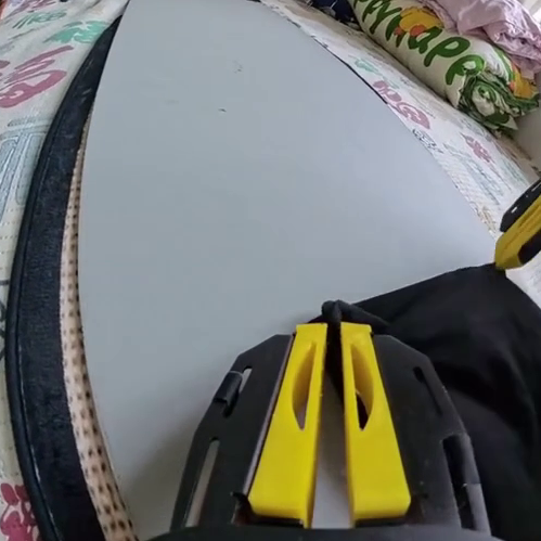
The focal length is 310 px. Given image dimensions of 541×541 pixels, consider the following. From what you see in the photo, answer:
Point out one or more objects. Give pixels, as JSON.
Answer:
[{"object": "black short sleeve", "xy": [504, 397]}]

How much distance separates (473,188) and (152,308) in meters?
0.66

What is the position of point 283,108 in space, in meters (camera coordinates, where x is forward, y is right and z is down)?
(0.437, 0.010, -0.244)

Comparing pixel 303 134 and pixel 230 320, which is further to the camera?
pixel 303 134

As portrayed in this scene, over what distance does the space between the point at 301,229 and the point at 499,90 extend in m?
1.51

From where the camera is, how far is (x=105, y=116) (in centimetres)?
32.5

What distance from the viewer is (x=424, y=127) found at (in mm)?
666

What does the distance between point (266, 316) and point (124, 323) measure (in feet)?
0.34

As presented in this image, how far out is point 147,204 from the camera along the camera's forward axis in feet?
0.87

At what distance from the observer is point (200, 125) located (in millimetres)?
353

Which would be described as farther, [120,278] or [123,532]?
[120,278]

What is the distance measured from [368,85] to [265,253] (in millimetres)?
655

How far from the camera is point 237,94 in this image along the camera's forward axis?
0.43 m

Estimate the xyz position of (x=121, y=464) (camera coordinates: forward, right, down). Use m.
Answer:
(0.149, -0.095, 0.108)

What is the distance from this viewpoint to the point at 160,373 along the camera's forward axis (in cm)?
18.7

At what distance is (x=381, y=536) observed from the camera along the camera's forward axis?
0.04 m

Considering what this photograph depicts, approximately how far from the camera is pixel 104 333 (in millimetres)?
192

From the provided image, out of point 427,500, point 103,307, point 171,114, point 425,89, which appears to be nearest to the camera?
point 427,500
